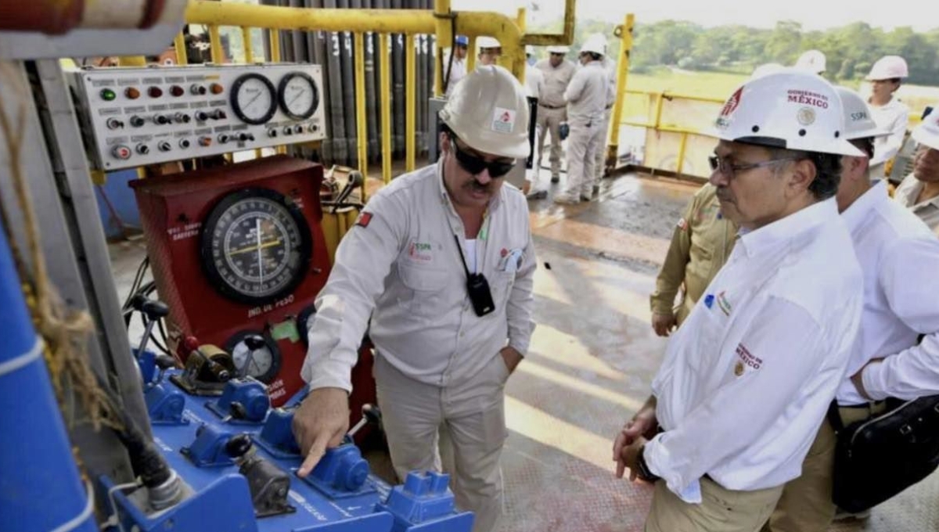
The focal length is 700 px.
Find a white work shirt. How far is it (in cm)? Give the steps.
Position in the image: (760, 357)
Opposite edges: (686, 500), (832, 199)
Size in pixels = √((832 - 686)² + (500 - 199)²) = 335 px
True size ≈ 62.2 cm
Distance = focal length × true size / size in pixels = 700 × 62.2 / 335 = 130.0 cm
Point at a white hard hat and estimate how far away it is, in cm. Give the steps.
Position in the image: (785, 113)
Opposite edges: (723, 108), (843, 119)
Size in pixels = √((843 - 723)² + (119 - 108)²) = 121 px
True size ≈ 23.1 cm
Distance = focal length × true size / size in pixels = 700 × 23.1 / 121 = 133.6 cm
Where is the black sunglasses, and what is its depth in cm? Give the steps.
Position in the image: (480, 163)
Opposite edges: (454, 153), (508, 172)
Size in pixels = √((508 - 454)² + (172 - 153)²) = 57 px
True size ≈ 12.7 cm
Distance = focal length × true size / size in pixels = 700 × 12.7 / 57 = 156.0 cm
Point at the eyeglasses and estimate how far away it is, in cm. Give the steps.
Position in the image: (739, 167)
Opposite edges: (710, 167), (797, 158)
Size in pixels = √((797 - 710)² + (167 - 158)²) = 87 px
True size ≈ 17.3 cm
Distance = focal length × true size / size in pixels = 700 × 17.3 / 87 = 139.2 cm
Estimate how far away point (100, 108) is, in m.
1.54
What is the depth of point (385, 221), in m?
1.58
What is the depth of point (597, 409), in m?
2.72
